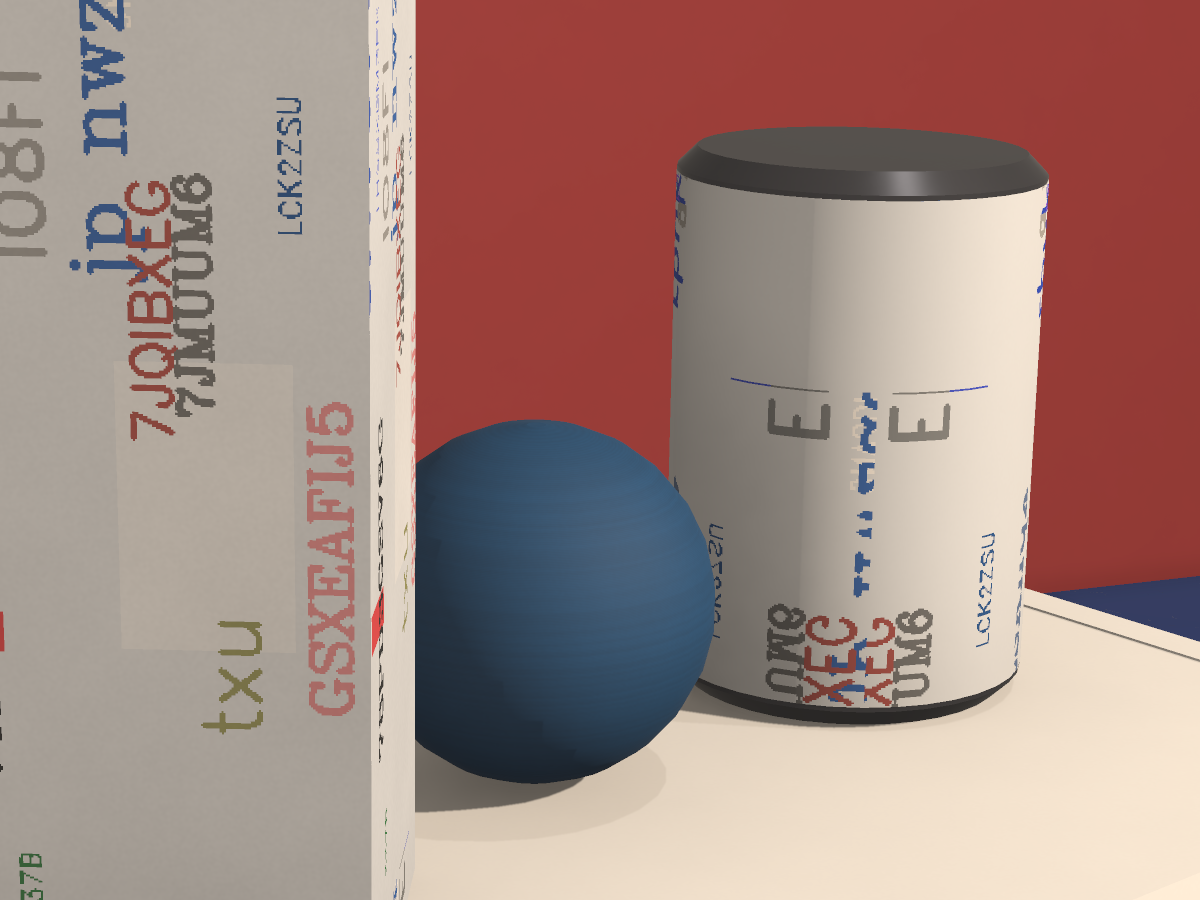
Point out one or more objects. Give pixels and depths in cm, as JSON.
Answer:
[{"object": "ball", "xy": [552, 601], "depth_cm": 45.0}]

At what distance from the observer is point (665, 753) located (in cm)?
50.2

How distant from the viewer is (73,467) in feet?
1.18

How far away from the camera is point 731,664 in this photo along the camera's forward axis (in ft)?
1.71

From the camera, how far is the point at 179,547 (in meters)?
0.36

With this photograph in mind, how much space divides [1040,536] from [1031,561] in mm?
35

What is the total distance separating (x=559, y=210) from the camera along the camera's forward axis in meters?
3.09

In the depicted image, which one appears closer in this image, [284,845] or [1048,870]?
[284,845]

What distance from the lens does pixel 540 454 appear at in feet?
1.52

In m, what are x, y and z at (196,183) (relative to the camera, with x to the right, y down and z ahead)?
(-0.054, -0.036, 0.351)

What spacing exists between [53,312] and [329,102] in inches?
1.88

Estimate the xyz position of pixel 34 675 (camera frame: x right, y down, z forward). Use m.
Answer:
(-0.079, 0.032, 0.368)

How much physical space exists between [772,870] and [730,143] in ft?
0.51

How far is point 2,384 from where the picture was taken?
35.8 centimetres

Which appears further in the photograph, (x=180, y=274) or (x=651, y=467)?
(x=651, y=467)

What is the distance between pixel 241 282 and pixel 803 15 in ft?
9.36

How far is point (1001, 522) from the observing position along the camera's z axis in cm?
51.9

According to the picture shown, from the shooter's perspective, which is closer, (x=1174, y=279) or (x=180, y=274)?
(x=180, y=274)
